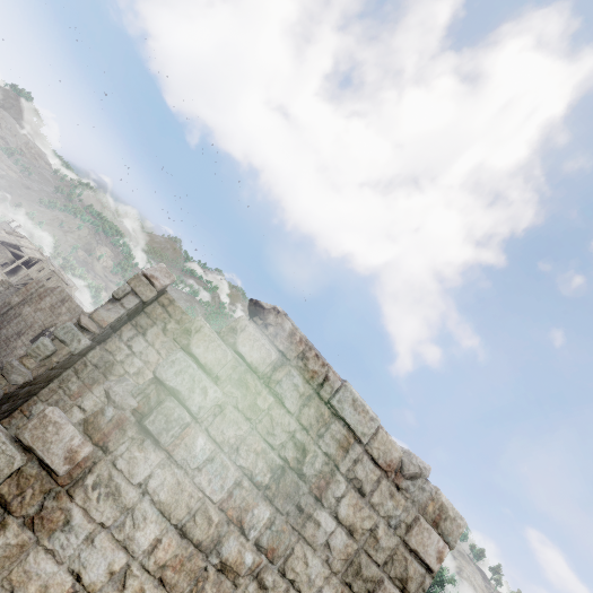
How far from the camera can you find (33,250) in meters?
52.1

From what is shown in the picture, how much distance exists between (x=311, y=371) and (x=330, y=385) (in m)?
0.32

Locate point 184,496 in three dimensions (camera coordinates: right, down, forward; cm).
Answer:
(-118, 211, 373)

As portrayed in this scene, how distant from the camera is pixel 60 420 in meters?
3.37

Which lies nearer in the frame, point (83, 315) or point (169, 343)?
point (83, 315)

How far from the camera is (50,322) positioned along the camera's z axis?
36.0 metres

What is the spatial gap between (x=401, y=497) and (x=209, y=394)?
9.49 feet

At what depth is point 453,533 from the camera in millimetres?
4954

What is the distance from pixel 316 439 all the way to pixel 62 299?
41.5m

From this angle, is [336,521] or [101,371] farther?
[101,371]

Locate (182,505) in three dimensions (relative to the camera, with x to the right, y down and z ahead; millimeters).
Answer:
(-1199, 2191, 3705)

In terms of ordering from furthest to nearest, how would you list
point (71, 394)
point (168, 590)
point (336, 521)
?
point (71, 394) > point (336, 521) > point (168, 590)

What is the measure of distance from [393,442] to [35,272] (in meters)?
60.7

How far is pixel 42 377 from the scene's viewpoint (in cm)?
656

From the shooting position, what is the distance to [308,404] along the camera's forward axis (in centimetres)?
445

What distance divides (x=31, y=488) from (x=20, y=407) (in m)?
5.72

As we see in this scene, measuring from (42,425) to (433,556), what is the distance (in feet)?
16.0

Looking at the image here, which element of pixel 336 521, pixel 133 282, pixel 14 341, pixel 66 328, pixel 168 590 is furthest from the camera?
pixel 14 341

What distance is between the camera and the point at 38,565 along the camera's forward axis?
316cm

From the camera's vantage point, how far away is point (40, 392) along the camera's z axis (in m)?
7.82

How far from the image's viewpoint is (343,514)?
439 cm

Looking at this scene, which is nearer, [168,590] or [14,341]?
[168,590]

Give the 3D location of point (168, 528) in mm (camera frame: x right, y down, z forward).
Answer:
(-1312, 2376, 3621)
